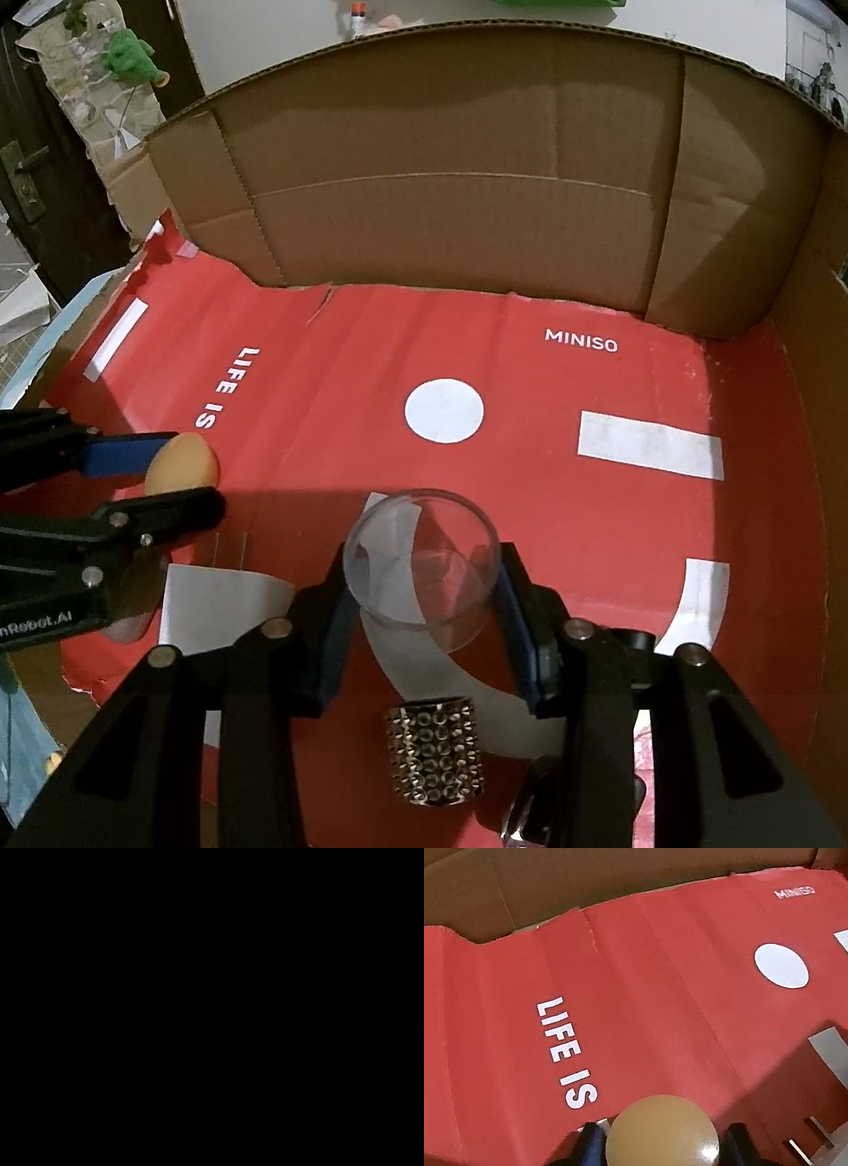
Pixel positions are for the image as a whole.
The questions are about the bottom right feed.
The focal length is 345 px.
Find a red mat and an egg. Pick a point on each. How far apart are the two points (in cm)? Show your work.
Red mat: at (485, 1024), depth: about 14.1 cm
Egg: at (662, 1149), depth: about 10.9 cm
Gap across the image: about 9.0 cm
Depth gap = 14.1 - 10.9 = 3.2 cm
Distance = sqrt(gap across the image^2 + depth gap^2) = sqrt(9.0^2 + 3.2^2) = 9.6 cm
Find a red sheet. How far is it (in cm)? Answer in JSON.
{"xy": [665, 979], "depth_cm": 16.2}
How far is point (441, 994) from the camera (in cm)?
12.9
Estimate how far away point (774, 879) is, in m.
0.205
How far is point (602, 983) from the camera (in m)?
0.159
